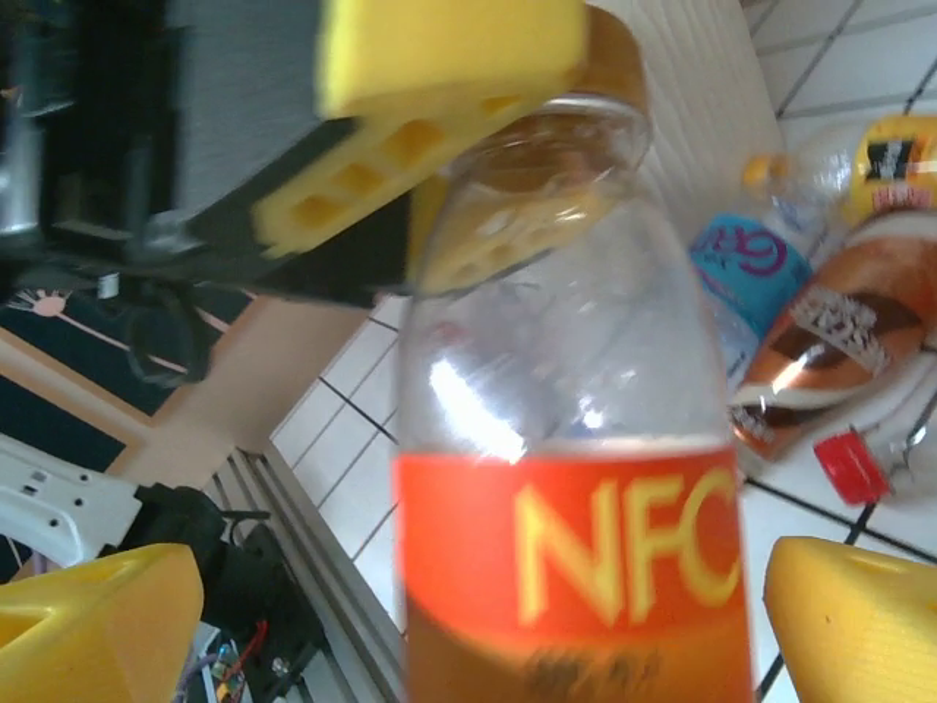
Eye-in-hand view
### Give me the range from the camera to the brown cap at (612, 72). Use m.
0.093 meters or so.

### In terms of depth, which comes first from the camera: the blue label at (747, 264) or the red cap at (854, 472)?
The red cap, it seems.

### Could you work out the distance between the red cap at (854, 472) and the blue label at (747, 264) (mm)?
About 122 millimeters apart.

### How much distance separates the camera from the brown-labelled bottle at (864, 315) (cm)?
The depth is 26.2 centimeters.

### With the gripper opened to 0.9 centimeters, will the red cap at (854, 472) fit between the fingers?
no

